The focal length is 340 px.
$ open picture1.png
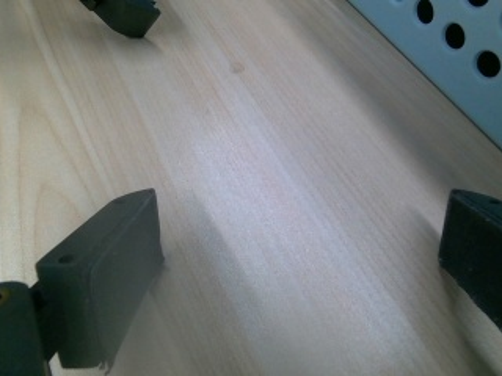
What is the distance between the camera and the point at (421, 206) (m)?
0.105 meters

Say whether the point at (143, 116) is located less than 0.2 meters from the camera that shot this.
yes

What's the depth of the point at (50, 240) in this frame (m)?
0.108 meters

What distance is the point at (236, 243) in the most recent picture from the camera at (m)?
0.105 meters

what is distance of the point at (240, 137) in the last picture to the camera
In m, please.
0.123 meters

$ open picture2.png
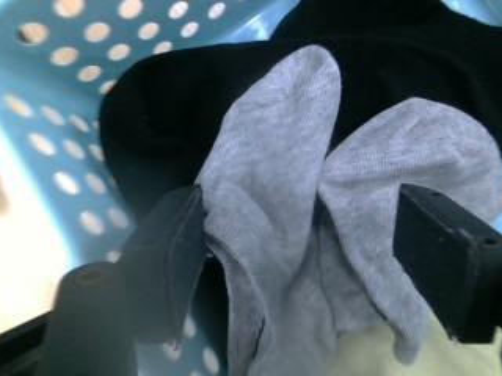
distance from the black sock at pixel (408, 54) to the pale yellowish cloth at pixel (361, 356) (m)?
0.143 meters

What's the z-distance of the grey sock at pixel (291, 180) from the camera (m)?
0.115 meters

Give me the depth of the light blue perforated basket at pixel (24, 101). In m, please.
0.116 meters

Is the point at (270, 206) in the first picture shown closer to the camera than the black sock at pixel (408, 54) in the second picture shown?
yes

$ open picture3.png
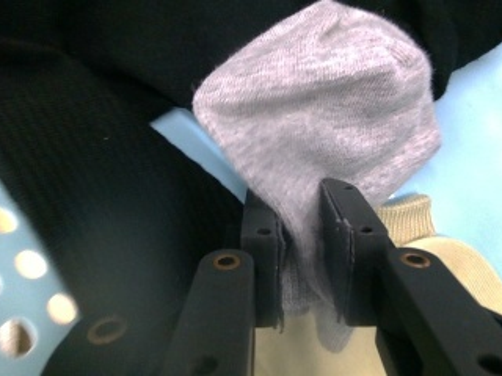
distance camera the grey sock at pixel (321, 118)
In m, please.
0.090 meters

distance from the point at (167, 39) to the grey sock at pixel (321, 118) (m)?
0.075 meters

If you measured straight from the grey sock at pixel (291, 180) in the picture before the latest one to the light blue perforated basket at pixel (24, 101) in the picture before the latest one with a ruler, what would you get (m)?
0.092 meters

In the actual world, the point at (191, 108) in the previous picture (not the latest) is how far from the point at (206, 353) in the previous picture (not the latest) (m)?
0.101 meters

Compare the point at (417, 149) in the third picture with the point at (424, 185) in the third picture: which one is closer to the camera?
the point at (417, 149) in the third picture

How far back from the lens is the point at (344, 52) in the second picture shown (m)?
0.153 meters

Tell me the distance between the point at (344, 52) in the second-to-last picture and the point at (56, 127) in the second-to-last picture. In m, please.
0.122 meters

